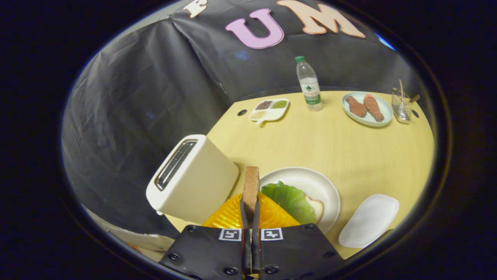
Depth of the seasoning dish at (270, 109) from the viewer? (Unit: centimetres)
49.8 cm
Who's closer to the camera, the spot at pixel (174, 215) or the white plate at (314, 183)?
the spot at pixel (174, 215)
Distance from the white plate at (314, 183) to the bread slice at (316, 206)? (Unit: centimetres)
6.4 cm
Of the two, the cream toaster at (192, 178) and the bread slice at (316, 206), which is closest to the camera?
the bread slice
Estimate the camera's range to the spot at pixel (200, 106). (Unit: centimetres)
76.5 cm
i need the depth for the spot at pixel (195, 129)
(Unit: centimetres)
77.5 cm
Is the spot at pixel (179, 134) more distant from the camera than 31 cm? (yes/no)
yes
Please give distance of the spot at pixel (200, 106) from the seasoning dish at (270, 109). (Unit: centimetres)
49.4 cm
